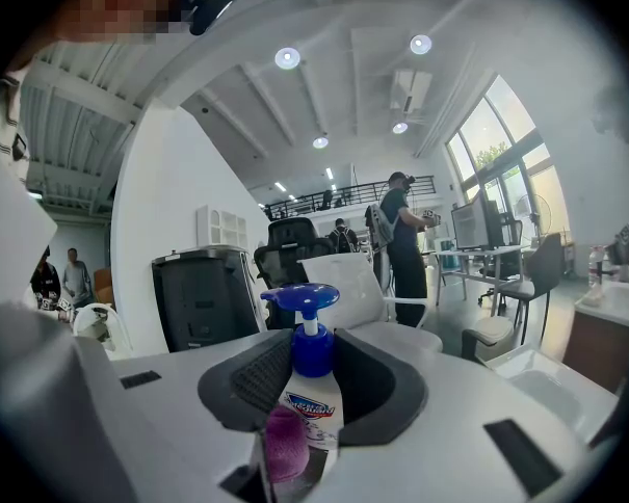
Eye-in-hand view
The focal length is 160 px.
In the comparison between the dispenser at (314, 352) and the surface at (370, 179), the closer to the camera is the dispenser at (314, 352).
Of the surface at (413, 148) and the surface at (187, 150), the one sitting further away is the surface at (413, 148).
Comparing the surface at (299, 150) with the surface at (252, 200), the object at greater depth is the surface at (299, 150).
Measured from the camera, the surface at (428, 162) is four hundred ninety-one centimetres away.
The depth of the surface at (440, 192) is four hundred sixty-three centimetres.
